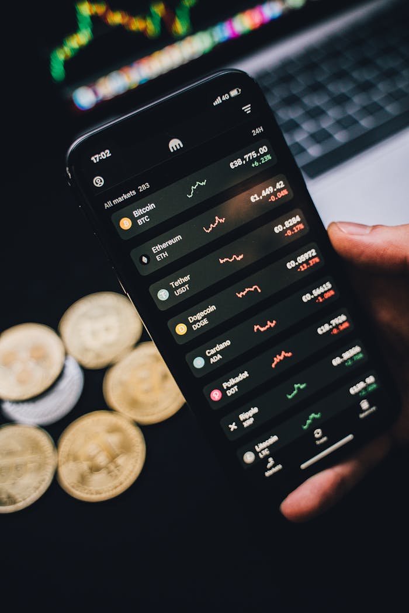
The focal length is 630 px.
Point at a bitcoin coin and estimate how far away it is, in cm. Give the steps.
Location: (100, 456)
Opposite edges: (68, 493), (130, 420)
Size in pixels = √((130 - 68)² + (493 - 420)²) = 96 px
Real size ≈ 4.0 cm
Depth = focal length × real size / size in pixels = 630 × 4.0 / 96 = 26.2 cm
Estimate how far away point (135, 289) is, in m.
0.228
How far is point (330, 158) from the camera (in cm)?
27.8
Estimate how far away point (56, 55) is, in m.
0.283
